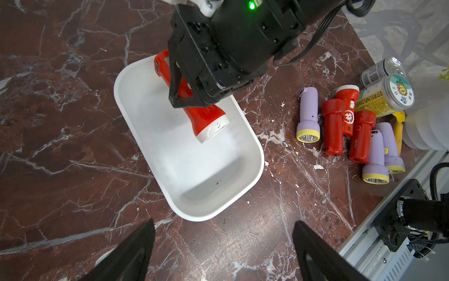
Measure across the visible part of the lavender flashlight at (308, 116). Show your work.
Real size ≈ 12.5 cm
Endpoints: (308, 87), (308, 142)
Apparent size = 142 - 87 = 55 px
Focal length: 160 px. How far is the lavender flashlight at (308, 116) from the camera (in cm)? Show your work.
Distance = focal length * real size / apparent size = 160 * 12.5 / 55 = 36.4 cm
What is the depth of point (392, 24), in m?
0.503
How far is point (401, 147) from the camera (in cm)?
45.4
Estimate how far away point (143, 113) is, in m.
0.288
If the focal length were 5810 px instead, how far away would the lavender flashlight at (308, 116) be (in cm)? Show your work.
Distance = focal length * real size / apparent size = 5810 * 12.5 / 55 = 1320.5 cm
